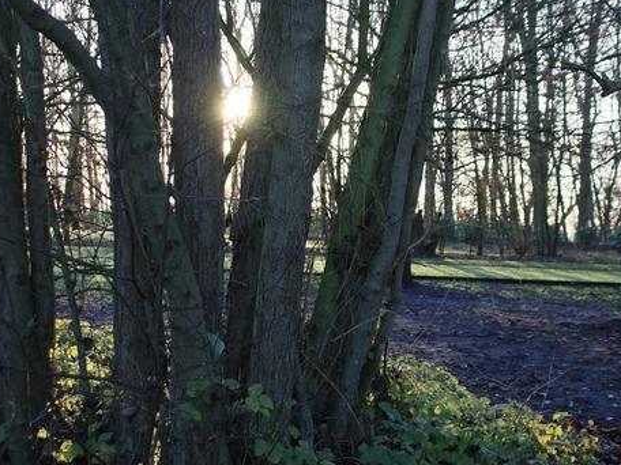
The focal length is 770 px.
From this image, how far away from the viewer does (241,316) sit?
14.5 ft

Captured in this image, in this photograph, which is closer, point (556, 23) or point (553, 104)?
point (556, 23)

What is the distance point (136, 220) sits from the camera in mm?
3479

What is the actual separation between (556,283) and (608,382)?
11.8 metres

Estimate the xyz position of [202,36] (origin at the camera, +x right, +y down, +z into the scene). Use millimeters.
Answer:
(-570, -1039, 4087)

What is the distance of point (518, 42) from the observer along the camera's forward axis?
1016 centimetres

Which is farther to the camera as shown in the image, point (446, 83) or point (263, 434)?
point (446, 83)

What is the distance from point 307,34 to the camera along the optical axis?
4.13m

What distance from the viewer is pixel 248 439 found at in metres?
3.99

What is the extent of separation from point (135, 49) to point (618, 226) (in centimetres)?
3566

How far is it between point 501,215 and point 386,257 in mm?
26000

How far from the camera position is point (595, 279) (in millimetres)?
21328

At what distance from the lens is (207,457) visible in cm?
384

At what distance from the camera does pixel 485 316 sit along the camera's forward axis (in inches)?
557

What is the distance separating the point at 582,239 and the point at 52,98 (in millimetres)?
34572

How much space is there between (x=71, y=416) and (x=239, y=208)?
157cm

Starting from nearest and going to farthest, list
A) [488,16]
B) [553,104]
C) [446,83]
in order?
1. [446,83]
2. [488,16]
3. [553,104]

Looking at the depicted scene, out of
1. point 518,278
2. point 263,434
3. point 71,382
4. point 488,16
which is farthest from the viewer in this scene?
point 518,278

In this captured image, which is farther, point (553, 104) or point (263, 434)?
point (553, 104)

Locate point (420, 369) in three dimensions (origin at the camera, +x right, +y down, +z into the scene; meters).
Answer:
(0.97, 1.21, 6.73)

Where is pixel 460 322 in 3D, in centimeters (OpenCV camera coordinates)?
(263, 158, 1325)

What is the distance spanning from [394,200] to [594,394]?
16.0 ft

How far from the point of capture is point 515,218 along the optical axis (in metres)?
30.0
